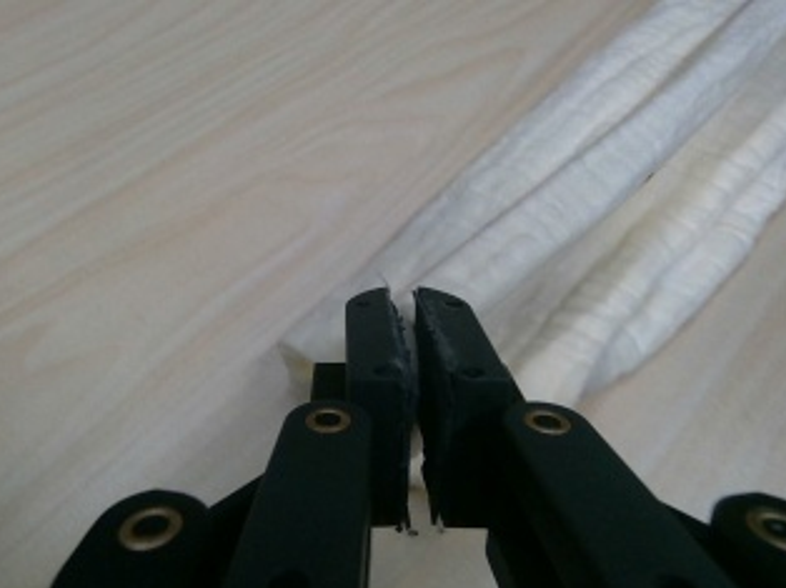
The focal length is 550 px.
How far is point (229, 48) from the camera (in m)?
0.23
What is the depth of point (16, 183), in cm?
19.3
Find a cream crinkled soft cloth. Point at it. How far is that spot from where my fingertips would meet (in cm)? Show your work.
Where the fingertips would meet: pixel (401, 336), depth ≈ 11.4 cm
Cream crinkled soft cloth: pixel (614, 208), depth ≈ 18.3 cm
Forward = object depth - fingertip depth = 18.3 - 11.4 = 6.9 cm
Right of the fingertips ≈ 7.8 cm
Down from the fingertips ≈ -3.8 cm
Distance = √(forward² + right² + down²) = √(6.9² + 7.8² + (-3.8)²) = 11.1 cm
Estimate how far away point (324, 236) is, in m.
0.18
